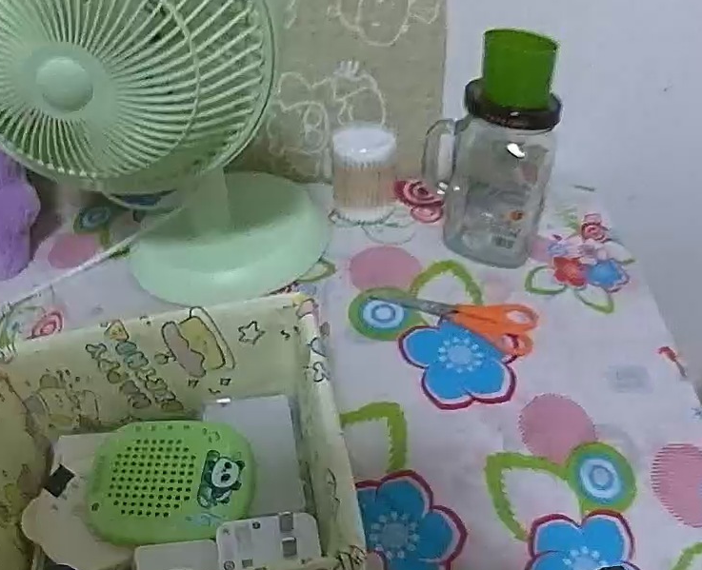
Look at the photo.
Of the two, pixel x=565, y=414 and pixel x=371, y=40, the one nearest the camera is pixel x=565, y=414.
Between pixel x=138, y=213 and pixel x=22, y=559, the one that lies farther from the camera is pixel x=138, y=213.
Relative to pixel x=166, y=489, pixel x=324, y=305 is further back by 168 millimeters.
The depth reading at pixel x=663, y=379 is 386 millimeters.
